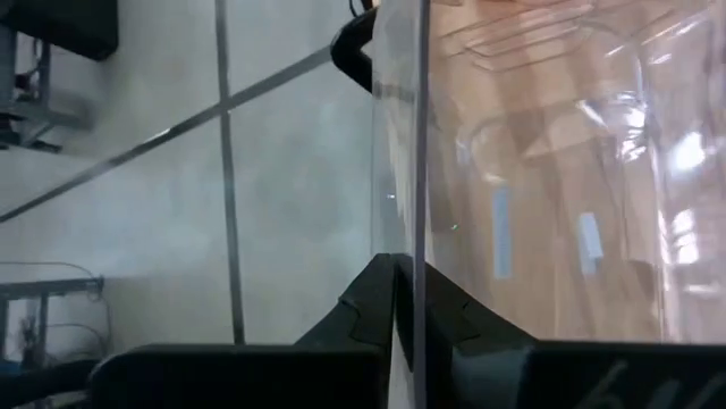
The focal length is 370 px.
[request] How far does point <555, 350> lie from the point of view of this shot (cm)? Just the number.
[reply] 3.6
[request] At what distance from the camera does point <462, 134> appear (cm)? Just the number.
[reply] 31.9
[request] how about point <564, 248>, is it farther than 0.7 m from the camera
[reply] No
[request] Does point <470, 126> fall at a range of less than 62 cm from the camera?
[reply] Yes
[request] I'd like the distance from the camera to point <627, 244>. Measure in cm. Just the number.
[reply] 27.1
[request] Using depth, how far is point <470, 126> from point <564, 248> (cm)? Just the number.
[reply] 12.6
